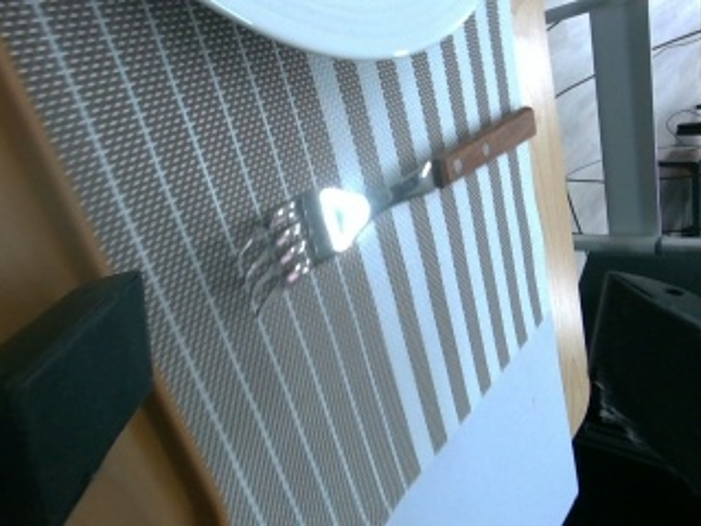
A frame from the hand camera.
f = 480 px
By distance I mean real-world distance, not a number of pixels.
Measured point to point, the point at (296, 408) and the point at (465, 71) are 6.6 inches apart.
Comparing how far the point at (296, 408) and the point at (447, 134) are from the camera, the farther is the point at (447, 134).
The point at (483, 257) lies at roughly 9.8 inches from the camera.
The depth of the point at (215, 393) is 5.4 inches.
Along the camera's viewing axis, the point at (478, 290) is 9.7 inches out.
From where the picture was taken, the point at (465, 71) is about 8.8 inches away.
The point at (447, 134) and the point at (483, 257) are 2.7 inches apart.
